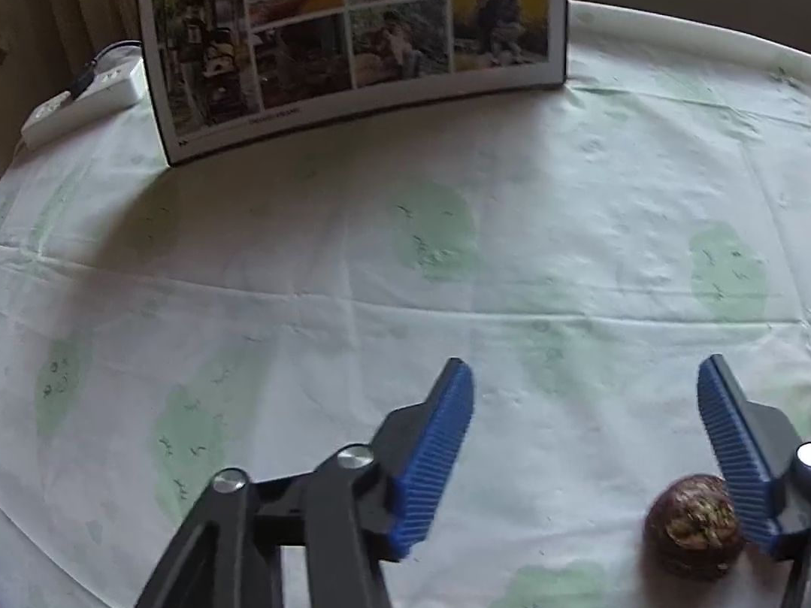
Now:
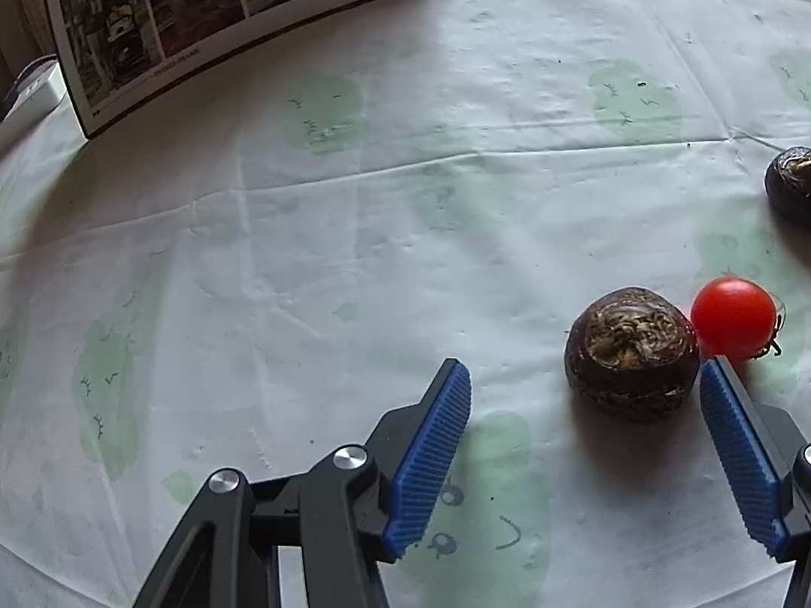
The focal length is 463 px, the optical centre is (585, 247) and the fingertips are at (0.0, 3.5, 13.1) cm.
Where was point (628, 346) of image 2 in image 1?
[699, 531]
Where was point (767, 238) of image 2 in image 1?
out of view
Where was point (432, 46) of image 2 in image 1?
[544, 175]
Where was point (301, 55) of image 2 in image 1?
[409, 147]
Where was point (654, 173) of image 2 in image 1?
[736, 356]
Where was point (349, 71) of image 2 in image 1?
[460, 184]
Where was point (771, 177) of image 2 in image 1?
out of view
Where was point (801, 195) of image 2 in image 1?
out of view
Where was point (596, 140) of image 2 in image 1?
[691, 315]
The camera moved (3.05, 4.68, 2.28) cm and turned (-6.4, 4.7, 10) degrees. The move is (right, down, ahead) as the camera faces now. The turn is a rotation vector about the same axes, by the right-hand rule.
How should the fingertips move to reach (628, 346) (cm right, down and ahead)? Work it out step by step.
Match in image 1: (699, 531)
Lens distortion: too large to triangulate
Estimated depth: about 12.0 cm
Right of the camera = (x - centre x) * depth / focal length = (628 - 585) * 12.0 / 463 = 1.1 cm
Down from the camera = (y - centre y) * depth / focal length = (346 - 247) * 12.0 / 463 = 2.6 cm
From the fingertips = (right, down, depth) - fingertips = (1.1, 2.6, 12.0) - (0.0, 3.5, 13.1) = (1.1, -0.9, -1.1) cm
Between the fingers? maybe
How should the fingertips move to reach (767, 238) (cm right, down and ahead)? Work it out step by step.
Match in image 1: out of view, so can't triangulate
Estimated depth: about 17.8 cm
Right of the camera: about 7.4 cm
Down from the camera: about -0.4 cm
From the fingertips = (right, down, depth) - fingertips = (7.4, -0.4, 17.8) - (0.0, 3.5, 13.1) = (7.4, -3.9, 4.7) cm
Between the fingers? no
